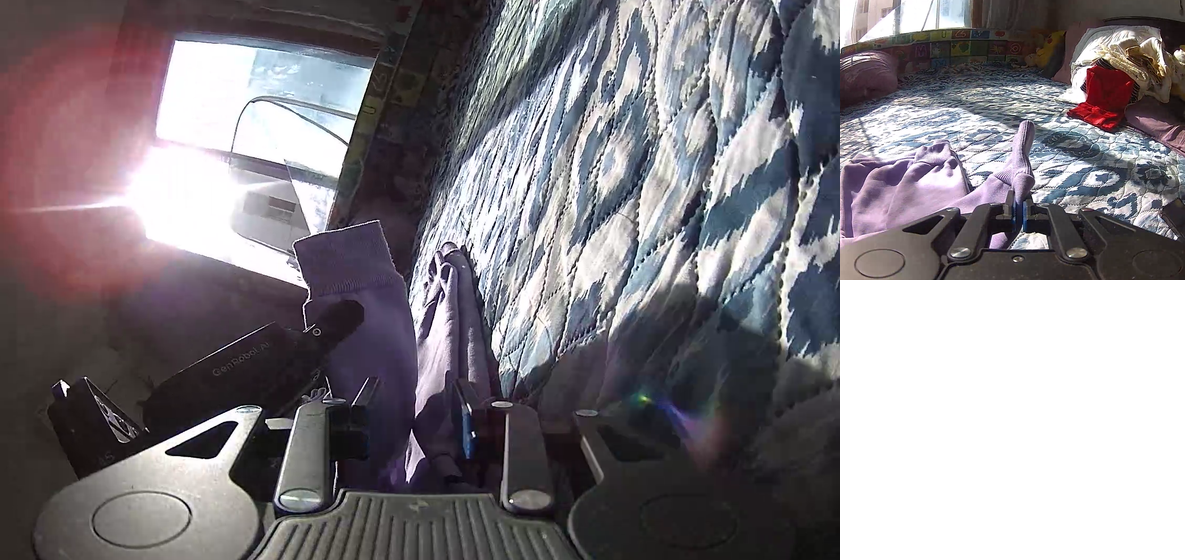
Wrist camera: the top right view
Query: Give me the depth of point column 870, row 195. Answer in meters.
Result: 0.266 meters
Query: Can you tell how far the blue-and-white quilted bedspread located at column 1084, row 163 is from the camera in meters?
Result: 0.407 meters
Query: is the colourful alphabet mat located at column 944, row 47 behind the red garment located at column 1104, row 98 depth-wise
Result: Yes
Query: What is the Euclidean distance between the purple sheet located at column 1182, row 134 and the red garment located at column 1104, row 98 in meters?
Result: 0.334 meters
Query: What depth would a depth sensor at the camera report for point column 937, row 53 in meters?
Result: 1.511 meters
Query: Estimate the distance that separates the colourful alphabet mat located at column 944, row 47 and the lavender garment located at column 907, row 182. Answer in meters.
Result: 1.555 meters
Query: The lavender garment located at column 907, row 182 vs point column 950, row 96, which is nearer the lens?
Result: The lavender garment located at column 907, row 182
